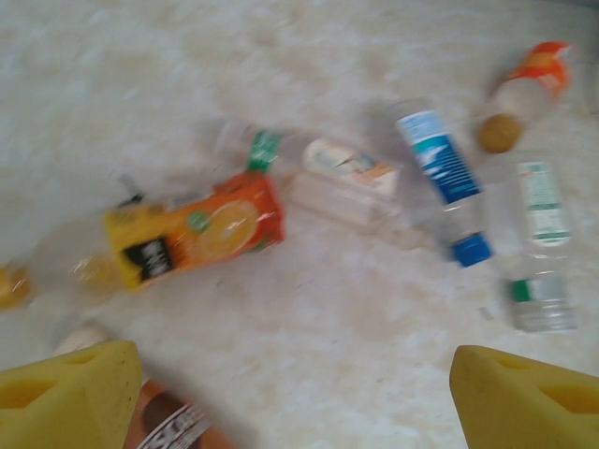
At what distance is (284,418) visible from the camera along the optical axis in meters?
0.272

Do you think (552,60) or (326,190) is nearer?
(326,190)

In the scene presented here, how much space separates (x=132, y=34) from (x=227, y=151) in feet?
0.655

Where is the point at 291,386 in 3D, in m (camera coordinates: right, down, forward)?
(-0.001, 0.122, 0.282)

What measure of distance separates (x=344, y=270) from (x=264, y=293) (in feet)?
0.244

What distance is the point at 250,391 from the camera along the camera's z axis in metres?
0.275

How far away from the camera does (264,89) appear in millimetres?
388

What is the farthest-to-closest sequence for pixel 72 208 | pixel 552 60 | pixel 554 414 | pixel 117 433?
pixel 552 60, pixel 72 208, pixel 117 433, pixel 554 414

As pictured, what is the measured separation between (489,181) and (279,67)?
0.261 metres

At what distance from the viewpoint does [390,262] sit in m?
0.338

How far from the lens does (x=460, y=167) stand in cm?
32.1

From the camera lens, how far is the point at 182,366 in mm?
273

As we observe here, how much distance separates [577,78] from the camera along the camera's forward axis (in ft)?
1.626

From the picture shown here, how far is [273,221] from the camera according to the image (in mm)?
274

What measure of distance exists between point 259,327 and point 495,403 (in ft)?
0.768

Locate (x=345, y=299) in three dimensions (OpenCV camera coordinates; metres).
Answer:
(0.045, 0.062, 0.316)

